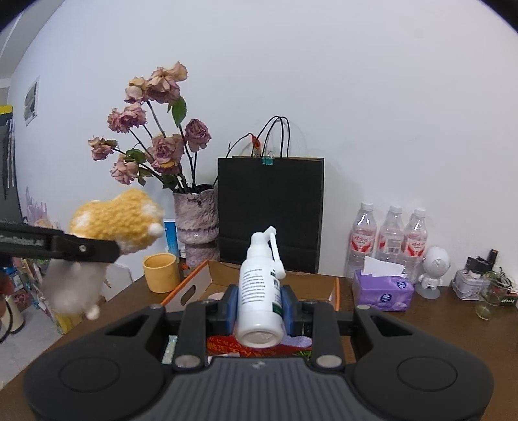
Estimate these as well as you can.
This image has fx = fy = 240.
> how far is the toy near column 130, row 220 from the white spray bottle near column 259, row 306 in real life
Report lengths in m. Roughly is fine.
It comes to 0.13 m.
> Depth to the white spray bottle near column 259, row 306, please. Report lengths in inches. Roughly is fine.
Maybe 5 in.
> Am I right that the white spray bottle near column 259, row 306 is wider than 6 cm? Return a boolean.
false
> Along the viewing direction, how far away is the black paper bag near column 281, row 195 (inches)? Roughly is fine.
About 21 in from the camera.
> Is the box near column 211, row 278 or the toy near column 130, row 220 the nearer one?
That's the toy.
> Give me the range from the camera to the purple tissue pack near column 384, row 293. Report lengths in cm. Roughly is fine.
47 cm or so.
